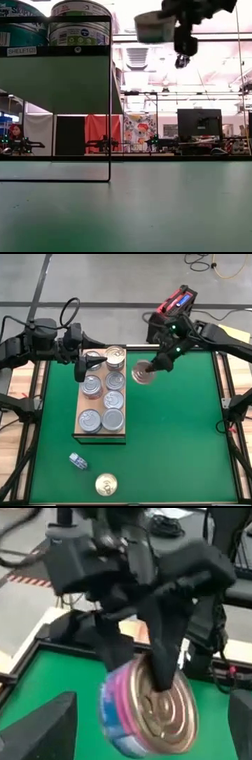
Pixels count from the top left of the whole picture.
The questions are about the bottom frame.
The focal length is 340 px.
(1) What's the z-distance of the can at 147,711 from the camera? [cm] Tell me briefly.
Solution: From the lens, the can at 147,711 is about 25.9 centimetres away.
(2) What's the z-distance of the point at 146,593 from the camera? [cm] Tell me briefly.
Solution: From the lens, the point at 146,593 is about 29.4 centimetres away.
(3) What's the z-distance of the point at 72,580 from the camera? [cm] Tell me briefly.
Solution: From the lens, the point at 72,580 is about 27.7 centimetres away.
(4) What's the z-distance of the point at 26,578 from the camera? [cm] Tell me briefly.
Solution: From the lens, the point at 26,578 is about 274.8 centimetres away.
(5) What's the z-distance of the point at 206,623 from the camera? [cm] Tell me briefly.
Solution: From the lens, the point at 206,623 is about 67.3 centimetres away.
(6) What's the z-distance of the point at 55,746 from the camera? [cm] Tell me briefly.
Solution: From the lens, the point at 55,746 is about 8.0 centimetres away.
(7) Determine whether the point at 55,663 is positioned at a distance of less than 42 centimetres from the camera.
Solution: No
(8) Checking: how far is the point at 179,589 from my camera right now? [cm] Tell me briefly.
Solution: From where the picture was taken, the point at 179,589 is about 28.6 centimetres away.
